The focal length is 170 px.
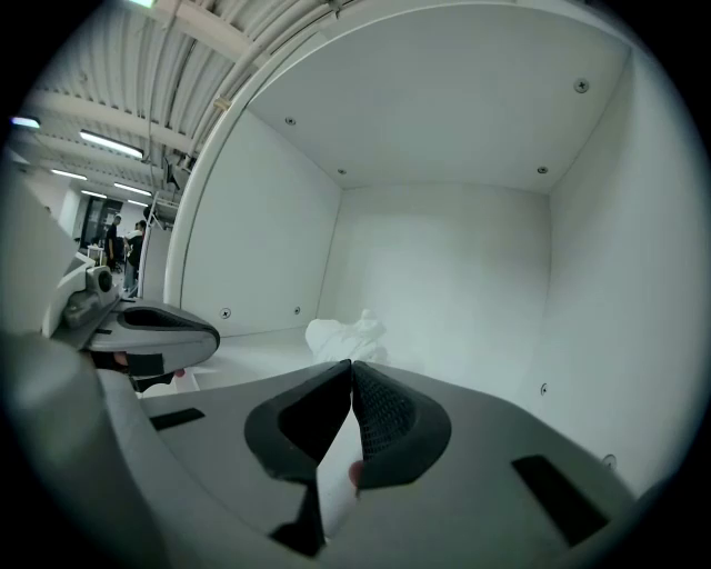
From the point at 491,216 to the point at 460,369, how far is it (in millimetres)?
239

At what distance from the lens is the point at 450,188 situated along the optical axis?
0.780 feet

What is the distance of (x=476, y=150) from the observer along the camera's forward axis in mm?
152

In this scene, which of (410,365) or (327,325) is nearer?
(327,325)

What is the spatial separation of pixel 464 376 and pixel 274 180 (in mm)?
407

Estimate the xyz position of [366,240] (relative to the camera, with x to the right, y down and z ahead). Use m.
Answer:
(0.022, -0.076, 0.310)

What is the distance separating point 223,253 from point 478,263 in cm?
34.7

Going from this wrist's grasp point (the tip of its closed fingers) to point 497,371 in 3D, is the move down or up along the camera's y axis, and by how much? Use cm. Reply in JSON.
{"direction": "down", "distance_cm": 8.0}

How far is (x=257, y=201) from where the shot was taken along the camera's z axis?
0.652ft

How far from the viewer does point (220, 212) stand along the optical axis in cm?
16.1

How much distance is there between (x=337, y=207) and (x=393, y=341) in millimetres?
290

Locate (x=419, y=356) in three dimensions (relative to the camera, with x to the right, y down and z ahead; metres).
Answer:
(0.103, 0.121, 0.244)

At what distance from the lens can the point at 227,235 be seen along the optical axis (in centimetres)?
17.5

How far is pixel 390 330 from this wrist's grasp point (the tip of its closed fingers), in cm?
18.2

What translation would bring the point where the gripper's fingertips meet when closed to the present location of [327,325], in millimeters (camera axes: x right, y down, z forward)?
(-18, -12, 44)

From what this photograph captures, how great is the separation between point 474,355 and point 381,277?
19.3 centimetres

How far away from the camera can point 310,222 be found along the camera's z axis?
0.953 ft

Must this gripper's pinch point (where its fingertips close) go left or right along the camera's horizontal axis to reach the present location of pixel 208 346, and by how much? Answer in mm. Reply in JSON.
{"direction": "left", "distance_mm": 112}

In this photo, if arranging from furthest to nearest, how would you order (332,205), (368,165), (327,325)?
(332,205), (368,165), (327,325)

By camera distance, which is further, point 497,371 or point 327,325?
point 497,371

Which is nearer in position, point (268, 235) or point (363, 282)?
point (268, 235)

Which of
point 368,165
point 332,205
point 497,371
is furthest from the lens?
point 332,205

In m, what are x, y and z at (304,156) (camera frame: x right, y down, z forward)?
(-0.085, -0.212, 0.241)

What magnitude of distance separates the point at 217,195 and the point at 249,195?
0.04 metres

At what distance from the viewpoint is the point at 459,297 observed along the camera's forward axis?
22.4cm

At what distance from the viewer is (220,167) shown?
14.4cm

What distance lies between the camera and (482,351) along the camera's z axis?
0.20 m
